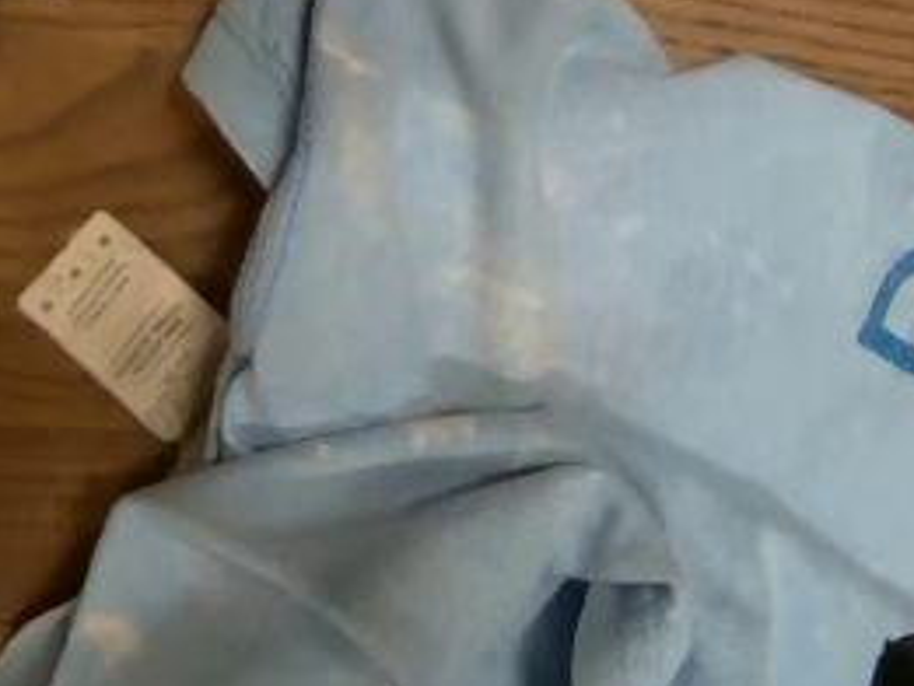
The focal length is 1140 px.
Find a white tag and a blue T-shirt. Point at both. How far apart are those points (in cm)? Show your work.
White tag: at (113, 306), depth ≈ 23.3 cm
Blue T-shirt: at (723, 397), depth ≈ 24.0 cm
Difference in the image plane ≈ 12.9 cm
Depth difference = 24.0 − 23.3 = 0.7 cm
Total distance = √(difference in the image plane² + depth difference²) = √(12.9² + 0.7²) = 12.9 cm
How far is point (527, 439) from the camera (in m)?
0.214
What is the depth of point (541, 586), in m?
0.204
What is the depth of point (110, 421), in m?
0.233
